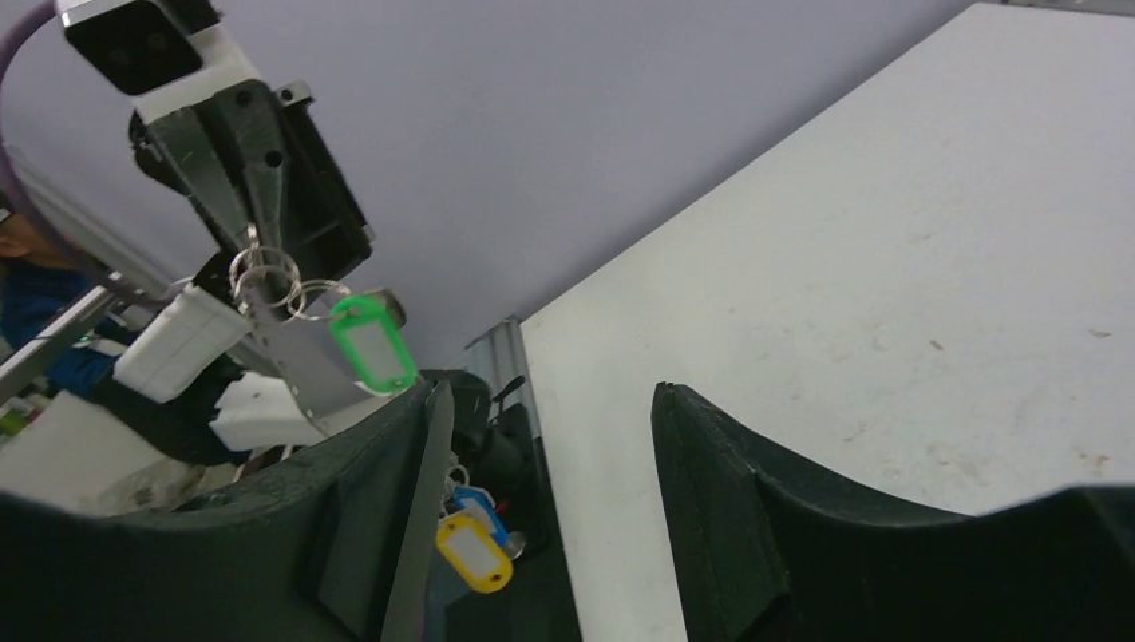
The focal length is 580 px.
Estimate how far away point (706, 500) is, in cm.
9.8
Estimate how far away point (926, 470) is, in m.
0.383
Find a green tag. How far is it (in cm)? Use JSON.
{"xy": [364, 328], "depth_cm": 21.4}
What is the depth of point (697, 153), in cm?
75.7
